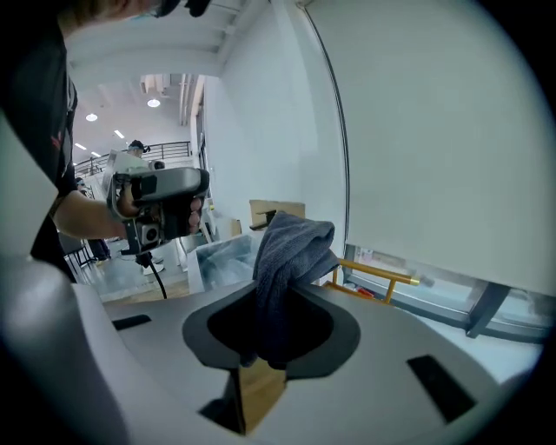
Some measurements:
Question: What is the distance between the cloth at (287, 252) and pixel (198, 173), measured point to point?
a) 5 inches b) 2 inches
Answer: a

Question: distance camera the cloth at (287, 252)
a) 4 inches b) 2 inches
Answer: a

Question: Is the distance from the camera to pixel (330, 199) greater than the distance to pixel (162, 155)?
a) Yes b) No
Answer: b

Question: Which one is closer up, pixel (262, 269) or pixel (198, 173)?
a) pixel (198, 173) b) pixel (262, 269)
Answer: b

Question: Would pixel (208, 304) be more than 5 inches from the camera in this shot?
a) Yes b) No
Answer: b

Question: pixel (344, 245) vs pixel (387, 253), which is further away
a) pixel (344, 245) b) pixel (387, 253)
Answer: a

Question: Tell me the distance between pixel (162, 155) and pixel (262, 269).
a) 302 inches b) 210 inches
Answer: a

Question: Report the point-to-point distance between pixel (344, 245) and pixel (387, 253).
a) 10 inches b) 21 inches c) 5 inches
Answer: a

